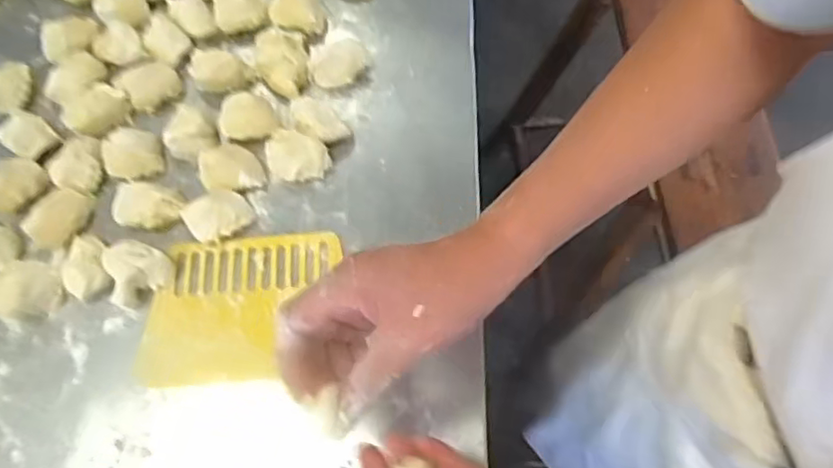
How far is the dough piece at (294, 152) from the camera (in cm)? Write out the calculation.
Endpoints: (264, 159), (331, 159)
Real size ~ 5.8 cm
Apparent size = 331 - 264 = 67 px
Focal length ~ 620 px
Distance from the camera = focal length * real size / apparent size = 620 * 5.8 / 67 = 53.7 cm
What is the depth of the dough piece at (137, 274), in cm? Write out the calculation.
Endpoints: (102, 265), (172, 265)
Real size ~ 5.7 cm
Apparent size = 172 - 102 = 70 px
Distance from the camera = focal length * real size / apparent size = 620 * 5.7 / 70 = 50.5 cm
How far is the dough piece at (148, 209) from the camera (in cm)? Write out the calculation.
Endpoints: (114, 195), (183, 207)
Real size ~ 5.9 cm
Apparent size = sqrt((183 - 114)**2 + (207 - 195)**2) = 70 px
Distance from the camera = focal length * real size / apparent size = 620 * 5.9 / 70 = 52.3 cm
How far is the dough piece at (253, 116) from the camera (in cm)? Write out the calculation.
Endpoints: (217, 122), (280, 122)
Real size ~ 5.6 cm
Apparent size = 280 - 217 = 63 px
Distance from the camera = focal length * real size / apparent size = 620 * 5.6 / 63 = 55.1 cm
